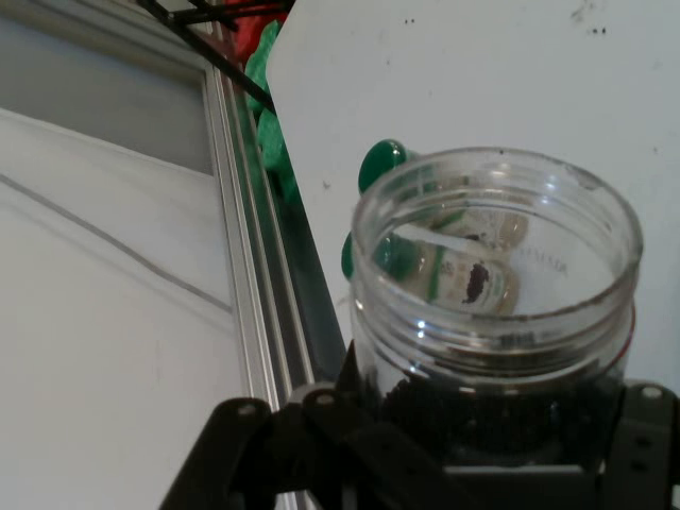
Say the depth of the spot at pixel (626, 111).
About 0.344 meters.
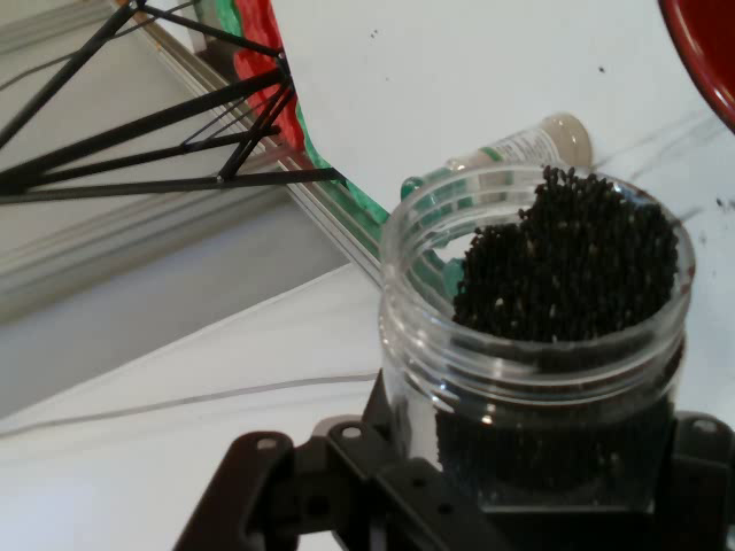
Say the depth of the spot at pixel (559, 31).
About 0.368 meters.
